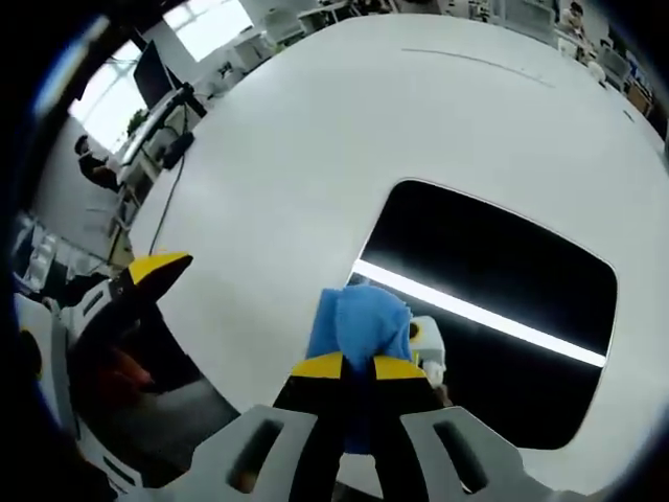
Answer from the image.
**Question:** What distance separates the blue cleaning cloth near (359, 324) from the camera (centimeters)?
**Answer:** About 10.7 centimeters.

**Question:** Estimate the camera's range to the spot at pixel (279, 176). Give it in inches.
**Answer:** About 8.3 inches.

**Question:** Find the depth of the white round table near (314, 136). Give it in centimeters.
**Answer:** About 21.9 centimeters.

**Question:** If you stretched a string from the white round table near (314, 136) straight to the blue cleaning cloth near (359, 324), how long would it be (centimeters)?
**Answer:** About 20.7 centimeters.

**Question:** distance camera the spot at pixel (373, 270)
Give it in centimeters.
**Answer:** About 14.6 centimeters.

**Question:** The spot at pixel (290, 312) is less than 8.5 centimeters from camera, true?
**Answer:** No.

